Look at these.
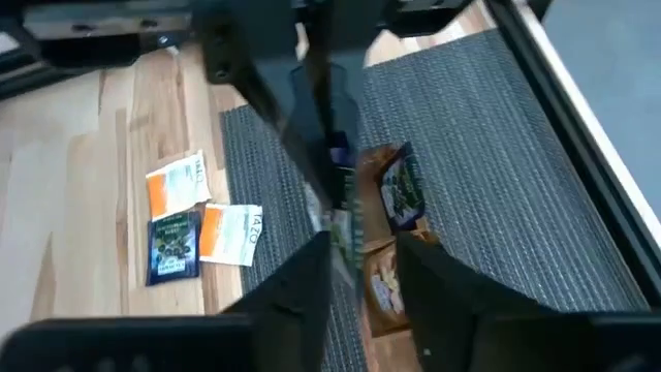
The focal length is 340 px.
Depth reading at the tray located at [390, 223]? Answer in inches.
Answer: 12.9
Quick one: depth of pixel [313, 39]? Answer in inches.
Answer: 5.1
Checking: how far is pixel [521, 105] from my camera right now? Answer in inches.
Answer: 14.2
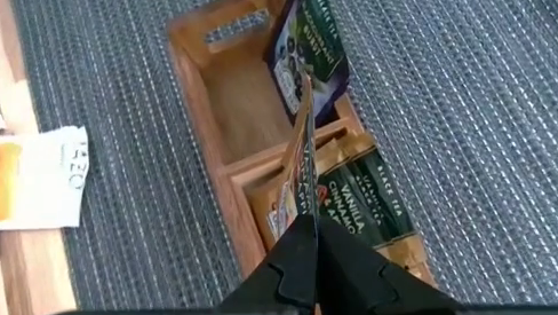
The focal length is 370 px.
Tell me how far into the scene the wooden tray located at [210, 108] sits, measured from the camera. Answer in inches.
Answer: 8.3
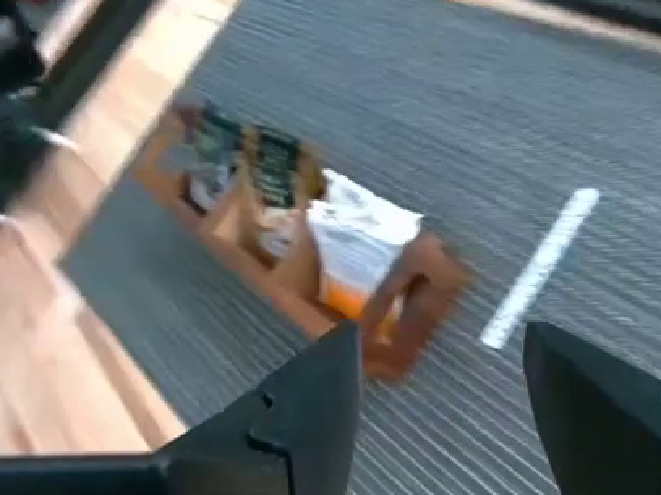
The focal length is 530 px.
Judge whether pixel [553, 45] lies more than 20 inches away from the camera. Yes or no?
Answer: No
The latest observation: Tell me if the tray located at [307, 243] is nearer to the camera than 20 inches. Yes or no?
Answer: Yes
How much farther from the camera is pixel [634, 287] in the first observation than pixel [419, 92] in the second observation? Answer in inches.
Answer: 2.3
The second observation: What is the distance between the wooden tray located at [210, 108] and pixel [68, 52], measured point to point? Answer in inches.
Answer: 5.6
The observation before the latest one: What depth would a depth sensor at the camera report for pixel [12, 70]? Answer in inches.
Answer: 10.9
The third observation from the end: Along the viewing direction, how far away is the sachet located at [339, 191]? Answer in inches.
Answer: 4.9
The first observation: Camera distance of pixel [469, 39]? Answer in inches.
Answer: 15.7
